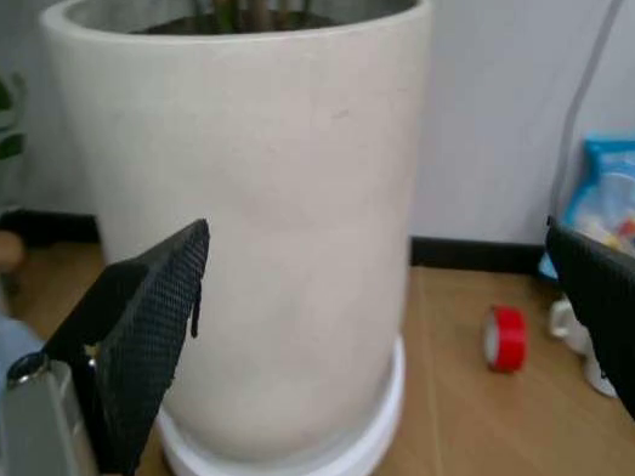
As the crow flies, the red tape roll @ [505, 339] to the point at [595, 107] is 41.5 cm.
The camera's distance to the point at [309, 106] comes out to 30.9 cm.
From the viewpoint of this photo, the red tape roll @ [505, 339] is 68.0 cm away.
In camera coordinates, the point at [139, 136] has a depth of 32.4 cm.
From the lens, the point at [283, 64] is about 29.3 cm away.
